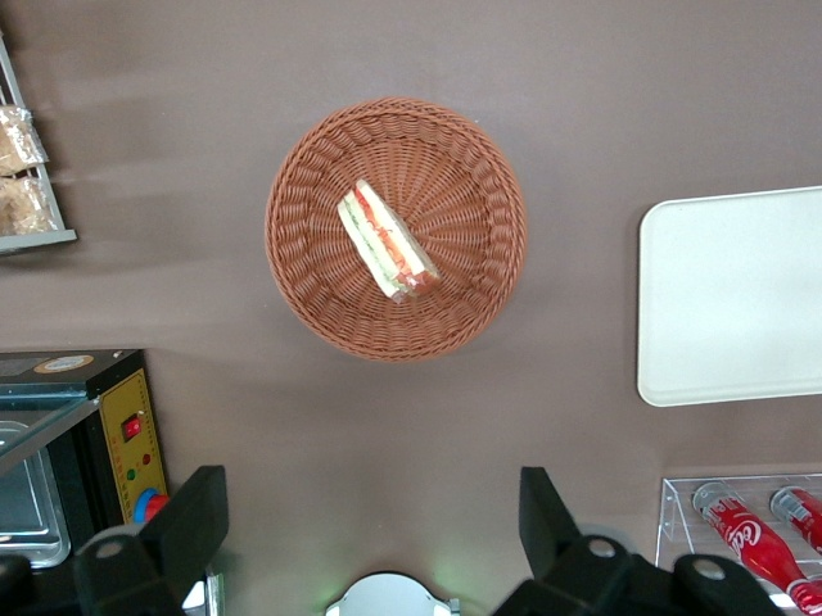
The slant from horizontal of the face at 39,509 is 9°.
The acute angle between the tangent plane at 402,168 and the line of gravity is 87°.
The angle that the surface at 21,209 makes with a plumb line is 73°.
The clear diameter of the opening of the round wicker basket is 27.5 centimeters.
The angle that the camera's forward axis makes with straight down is 14°.
